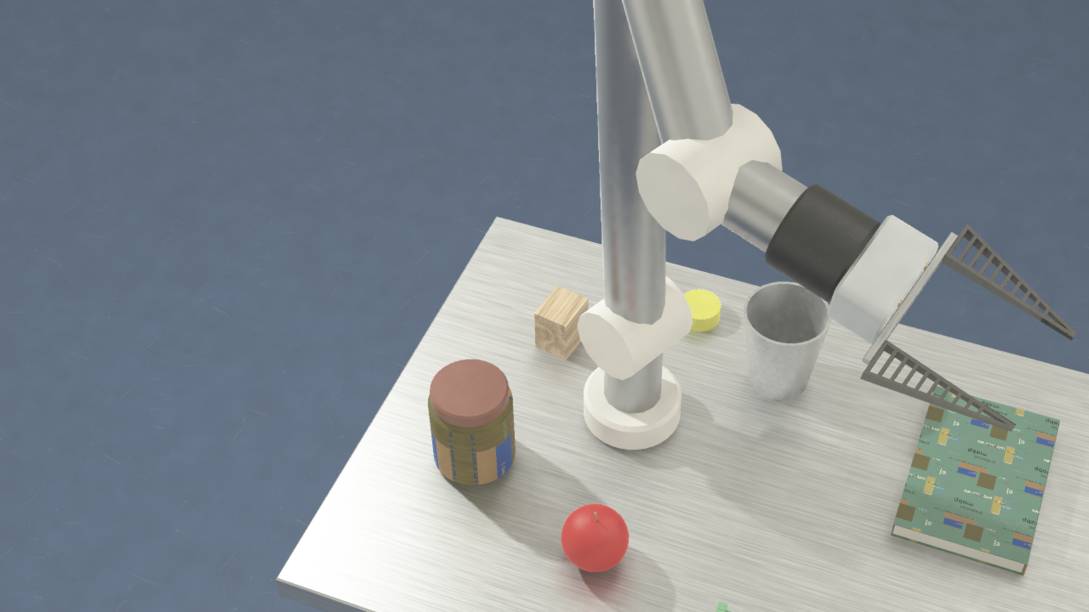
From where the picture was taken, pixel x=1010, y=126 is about three hundred fifteen centimetres away.
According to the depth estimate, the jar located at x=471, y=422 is one hundred forty centimetres from the camera.
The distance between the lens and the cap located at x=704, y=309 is one hundred sixty centimetres.
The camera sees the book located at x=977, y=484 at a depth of one hundred forty-four centimetres.
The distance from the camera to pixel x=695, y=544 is one hundred forty-three centimetres.
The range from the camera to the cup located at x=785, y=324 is one hundred fifty-five centimetres.
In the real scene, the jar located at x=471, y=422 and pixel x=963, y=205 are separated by one hundred eighty-four centimetres, point to point.
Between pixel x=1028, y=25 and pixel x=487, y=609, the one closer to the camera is pixel x=487, y=609.
